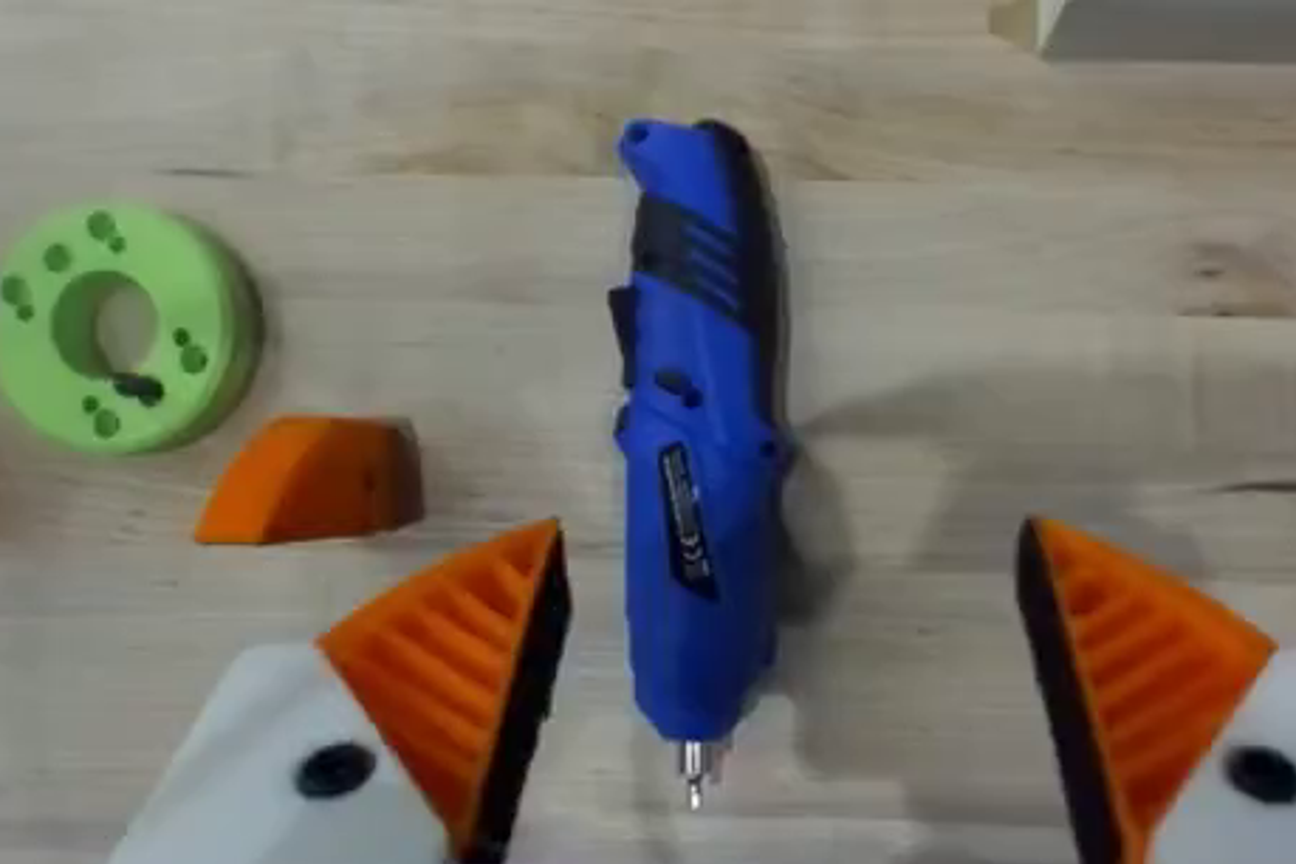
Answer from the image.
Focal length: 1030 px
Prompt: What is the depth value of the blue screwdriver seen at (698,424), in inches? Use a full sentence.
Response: The distance between the lens and the blue screwdriver seen at (698,424) is 12.9 inches.

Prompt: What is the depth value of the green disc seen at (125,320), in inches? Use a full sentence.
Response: The distance between the lens and the green disc seen at (125,320) is 14.8 inches.

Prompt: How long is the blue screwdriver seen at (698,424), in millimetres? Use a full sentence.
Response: The physical length of the blue screwdriver seen at (698,424) comes to roughly 218 millimetres.

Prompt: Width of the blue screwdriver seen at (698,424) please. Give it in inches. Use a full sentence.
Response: The breadth of the blue screwdriver seen at (698,424) is about 2.2 inches.

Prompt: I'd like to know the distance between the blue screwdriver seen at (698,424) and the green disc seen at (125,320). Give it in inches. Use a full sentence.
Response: In the real scene, the blue screwdriver seen at (698,424) and the green disc seen at (125,320) are separated by 8.7 inches, point to point.

